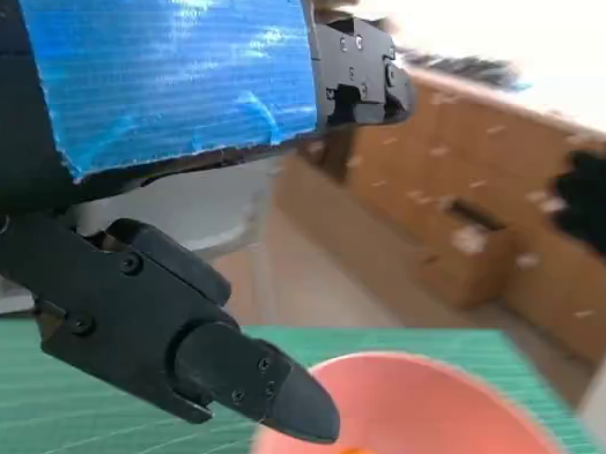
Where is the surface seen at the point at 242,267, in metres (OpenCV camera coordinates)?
(-0.258, 0.172, 1.958)

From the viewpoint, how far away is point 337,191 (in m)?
3.08

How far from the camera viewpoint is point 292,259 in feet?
7.06

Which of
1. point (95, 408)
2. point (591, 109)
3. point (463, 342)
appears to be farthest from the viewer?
point (591, 109)

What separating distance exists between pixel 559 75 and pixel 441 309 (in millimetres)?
1096

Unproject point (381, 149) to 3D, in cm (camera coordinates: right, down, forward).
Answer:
(45.3, -44.9, 260.5)

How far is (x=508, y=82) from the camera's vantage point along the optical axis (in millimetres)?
1997

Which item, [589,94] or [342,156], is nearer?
[589,94]

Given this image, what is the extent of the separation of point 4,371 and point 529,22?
2.23 m

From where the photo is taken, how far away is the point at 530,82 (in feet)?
6.34

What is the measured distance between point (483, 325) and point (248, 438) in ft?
5.52

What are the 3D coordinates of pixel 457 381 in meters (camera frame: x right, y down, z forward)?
(0.118, 0.118, 0.342)

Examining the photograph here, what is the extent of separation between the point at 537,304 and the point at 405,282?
0.56 meters

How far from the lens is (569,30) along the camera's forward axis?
69.69 inches

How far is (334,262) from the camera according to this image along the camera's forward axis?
85.43 inches

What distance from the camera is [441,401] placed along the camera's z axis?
1.137ft

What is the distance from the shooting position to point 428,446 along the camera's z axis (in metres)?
0.35

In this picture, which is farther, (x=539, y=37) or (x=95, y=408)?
(x=539, y=37)

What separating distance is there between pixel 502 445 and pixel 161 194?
90.6cm

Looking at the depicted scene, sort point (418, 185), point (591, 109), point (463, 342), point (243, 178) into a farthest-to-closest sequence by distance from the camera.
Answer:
point (418, 185)
point (591, 109)
point (243, 178)
point (463, 342)

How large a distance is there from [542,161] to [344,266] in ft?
3.15

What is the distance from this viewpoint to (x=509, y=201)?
1.86 meters

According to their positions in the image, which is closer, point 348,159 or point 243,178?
point 243,178
